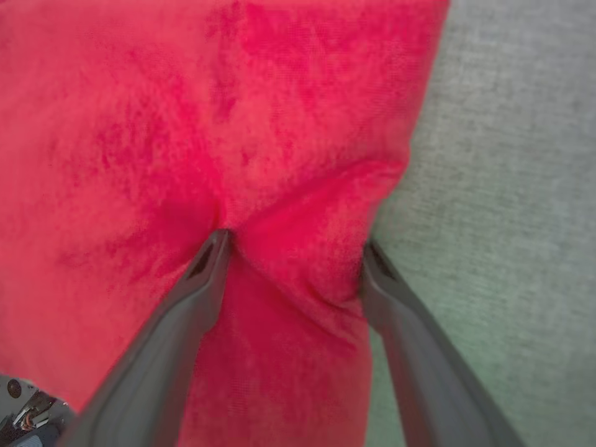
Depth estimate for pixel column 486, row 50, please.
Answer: 7.4 centimetres.
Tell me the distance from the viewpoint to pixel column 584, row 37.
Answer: 7.1 centimetres.
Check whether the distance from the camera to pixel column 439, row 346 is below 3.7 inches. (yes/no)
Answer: Yes.
